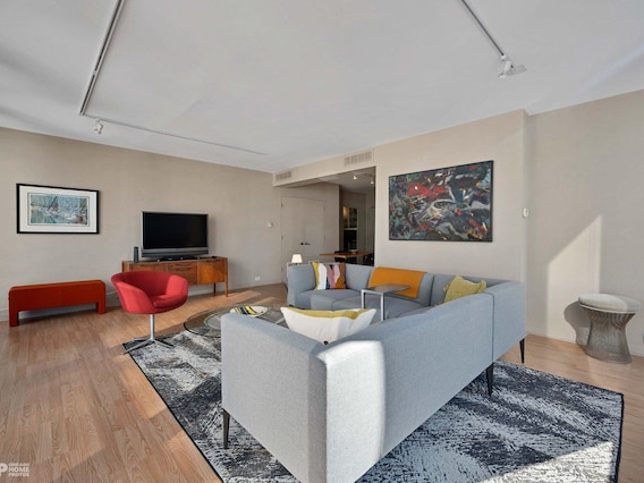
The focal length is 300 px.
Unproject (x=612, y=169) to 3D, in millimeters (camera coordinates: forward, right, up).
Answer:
(3164, 3099, 769)

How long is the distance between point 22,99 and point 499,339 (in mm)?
5281

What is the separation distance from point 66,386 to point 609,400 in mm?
4222

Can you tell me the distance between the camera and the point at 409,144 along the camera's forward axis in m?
4.46

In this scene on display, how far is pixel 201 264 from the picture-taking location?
18.3 feet

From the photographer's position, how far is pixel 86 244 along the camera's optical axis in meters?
4.89

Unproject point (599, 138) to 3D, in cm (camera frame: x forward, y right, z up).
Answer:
(323, 302, 112)

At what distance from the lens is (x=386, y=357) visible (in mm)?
1276

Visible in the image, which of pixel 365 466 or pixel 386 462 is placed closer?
pixel 365 466

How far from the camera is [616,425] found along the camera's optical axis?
192 centimetres

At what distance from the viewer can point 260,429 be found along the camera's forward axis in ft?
4.71

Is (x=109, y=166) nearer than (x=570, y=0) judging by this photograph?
No

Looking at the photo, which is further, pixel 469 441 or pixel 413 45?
pixel 413 45

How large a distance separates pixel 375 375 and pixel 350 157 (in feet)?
15.1

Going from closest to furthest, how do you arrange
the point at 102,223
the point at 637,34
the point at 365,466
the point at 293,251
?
the point at 365,466 < the point at 637,34 < the point at 102,223 < the point at 293,251

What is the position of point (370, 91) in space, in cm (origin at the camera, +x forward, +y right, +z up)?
(306, 49, 153)

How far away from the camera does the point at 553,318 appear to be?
3532 millimetres

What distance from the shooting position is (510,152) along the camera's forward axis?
3.52 m

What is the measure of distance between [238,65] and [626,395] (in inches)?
162

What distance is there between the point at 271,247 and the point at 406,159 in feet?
13.0

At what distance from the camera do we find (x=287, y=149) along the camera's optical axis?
204 inches

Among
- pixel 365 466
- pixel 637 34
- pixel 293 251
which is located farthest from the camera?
pixel 293 251

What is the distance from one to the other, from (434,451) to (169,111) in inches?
163
